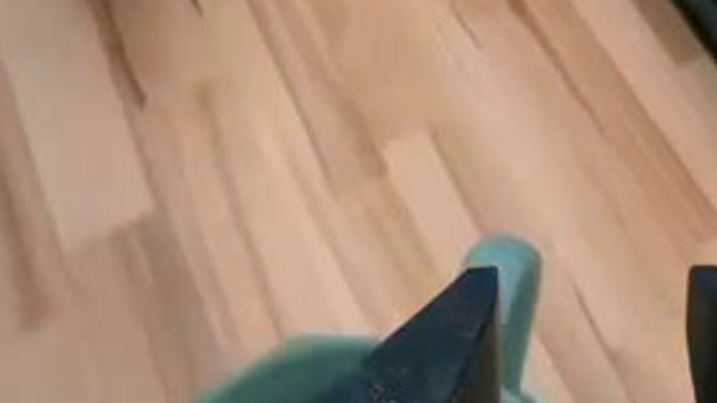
Pixel <509, 47> closer than pixel <557, 337>?
A: No
B: Yes
-> A
Pixel <549, 82> closer than pixel <621, 360>?
A: No
B: Yes
-> A
What's the spatial distance between pixel <552, 47> and pixel <105, 350>?
A: 23 centimeters
B: 43 centimeters
-> A
